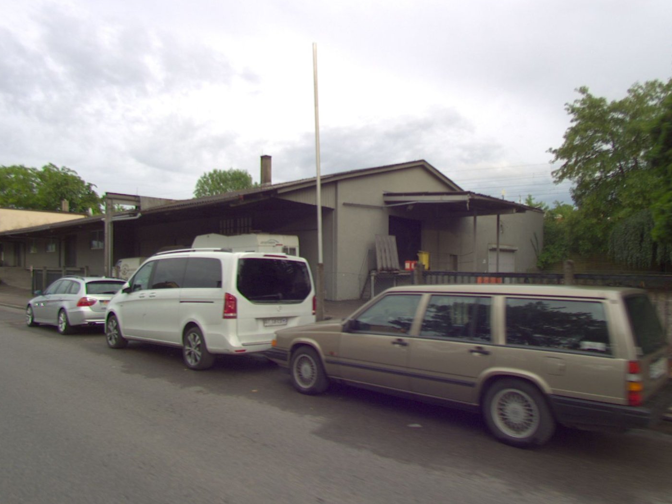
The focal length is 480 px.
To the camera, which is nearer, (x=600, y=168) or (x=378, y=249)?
(x=378, y=249)

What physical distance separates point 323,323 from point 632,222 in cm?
2872

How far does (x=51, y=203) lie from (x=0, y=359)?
60849mm

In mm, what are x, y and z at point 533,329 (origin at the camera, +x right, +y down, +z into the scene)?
(1743, 657, 4129)

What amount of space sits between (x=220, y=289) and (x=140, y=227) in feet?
91.6

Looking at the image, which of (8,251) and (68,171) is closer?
(8,251)

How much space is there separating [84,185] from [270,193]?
5733 cm

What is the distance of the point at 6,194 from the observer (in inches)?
2551

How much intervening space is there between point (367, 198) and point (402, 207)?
8.48 ft

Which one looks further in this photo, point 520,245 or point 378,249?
point 520,245

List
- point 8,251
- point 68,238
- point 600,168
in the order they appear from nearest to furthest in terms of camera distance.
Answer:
point 600,168, point 68,238, point 8,251

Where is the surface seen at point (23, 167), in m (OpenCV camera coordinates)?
(-40.73, -10.69, 64.99)

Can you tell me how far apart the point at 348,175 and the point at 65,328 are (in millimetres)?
12109

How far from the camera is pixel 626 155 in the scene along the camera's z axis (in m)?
35.7

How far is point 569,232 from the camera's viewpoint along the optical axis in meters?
34.8

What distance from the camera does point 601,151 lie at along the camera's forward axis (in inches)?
1332

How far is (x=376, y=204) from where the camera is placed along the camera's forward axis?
873 inches

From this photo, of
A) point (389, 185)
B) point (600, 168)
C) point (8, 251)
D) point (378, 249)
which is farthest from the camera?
point (8, 251)

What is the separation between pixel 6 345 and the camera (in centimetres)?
1028

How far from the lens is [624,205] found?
31.7 meters

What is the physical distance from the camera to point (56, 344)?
34.6ft

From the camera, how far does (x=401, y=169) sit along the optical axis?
77.0 feet

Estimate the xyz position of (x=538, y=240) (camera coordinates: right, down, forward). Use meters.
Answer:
(15.44, -0.89, 35.82)
